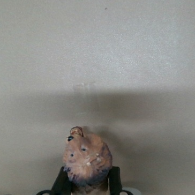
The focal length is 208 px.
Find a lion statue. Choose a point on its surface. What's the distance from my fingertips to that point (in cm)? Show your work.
Where the fingertips would meet: pixel (89, 179), depth ≈ 16.4 cm
Lion statue: pixel (85, 158), depth ≈ 14.2 cm
Forward = object depth - fingertip depth = 14.2 - 16.4 = -2.2 cm
Right of the fingertips ≈ -0.1 cm
Down from the fingertips ≈ -2.3 cm
Distance = √(forward² + right² + down²) = √((-2.2)² + (-0.1)² + (-2.3)²) = 3.2 cm
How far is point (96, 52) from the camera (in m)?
0.197
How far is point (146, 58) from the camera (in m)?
0.194
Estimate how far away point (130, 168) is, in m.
0.209
